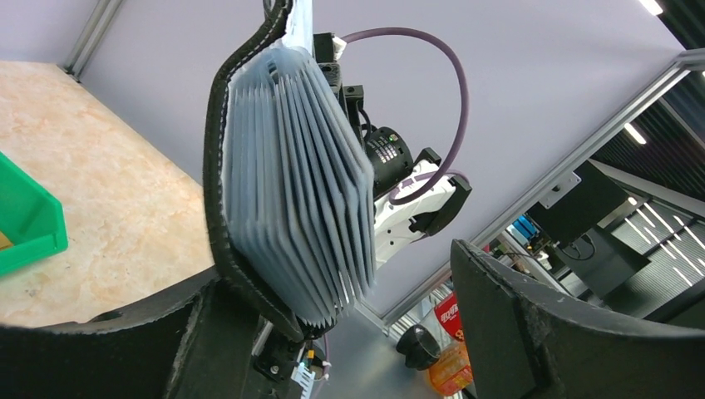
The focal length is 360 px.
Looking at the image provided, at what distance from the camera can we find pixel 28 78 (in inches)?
28.16

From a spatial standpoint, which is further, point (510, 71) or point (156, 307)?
point (510, 71)

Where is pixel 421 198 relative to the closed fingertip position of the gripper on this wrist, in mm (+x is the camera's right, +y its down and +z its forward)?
(84, -21, 326)

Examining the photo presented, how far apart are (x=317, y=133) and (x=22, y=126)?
2.566 feet

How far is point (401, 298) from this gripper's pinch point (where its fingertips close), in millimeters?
879

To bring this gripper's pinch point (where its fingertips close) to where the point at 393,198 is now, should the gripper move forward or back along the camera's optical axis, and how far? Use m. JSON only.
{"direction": "forward", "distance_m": 0.286}

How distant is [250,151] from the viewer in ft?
0.29

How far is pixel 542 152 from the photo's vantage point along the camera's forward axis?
83.3cm

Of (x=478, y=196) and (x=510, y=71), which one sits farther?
(x=478, y=196)

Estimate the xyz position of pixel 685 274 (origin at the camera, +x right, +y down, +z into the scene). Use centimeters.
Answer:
(362.2, 83.3, 393.3)

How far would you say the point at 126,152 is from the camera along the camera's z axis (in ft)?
2.50

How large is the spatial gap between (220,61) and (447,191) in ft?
2.11

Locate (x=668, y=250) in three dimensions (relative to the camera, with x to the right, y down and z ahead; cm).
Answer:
(358.6, 59.0, 409.9)

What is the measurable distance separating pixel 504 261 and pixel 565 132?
462mm

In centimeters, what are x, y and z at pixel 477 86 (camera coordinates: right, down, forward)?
(26.8, -25.3, 80.4)

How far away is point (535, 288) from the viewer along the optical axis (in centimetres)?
9.3

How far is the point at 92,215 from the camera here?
1.924 ft

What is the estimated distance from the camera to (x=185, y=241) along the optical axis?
27.33 inches

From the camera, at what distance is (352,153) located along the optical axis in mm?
94

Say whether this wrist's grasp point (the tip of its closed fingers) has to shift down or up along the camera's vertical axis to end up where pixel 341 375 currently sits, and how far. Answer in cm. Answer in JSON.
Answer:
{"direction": "down", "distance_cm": 33.7}

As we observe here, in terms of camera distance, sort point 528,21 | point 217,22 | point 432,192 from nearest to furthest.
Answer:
1. point 432,192
2. point 528,21
3. point 217,22

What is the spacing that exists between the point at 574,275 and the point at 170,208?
500.8cm

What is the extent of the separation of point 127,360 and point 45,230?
0.56m

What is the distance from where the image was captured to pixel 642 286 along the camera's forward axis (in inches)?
161.69

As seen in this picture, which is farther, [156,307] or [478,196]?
[478,196]

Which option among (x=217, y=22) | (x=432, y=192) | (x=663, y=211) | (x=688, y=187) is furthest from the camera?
(x=663, y=211)

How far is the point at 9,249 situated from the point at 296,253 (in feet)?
1.68
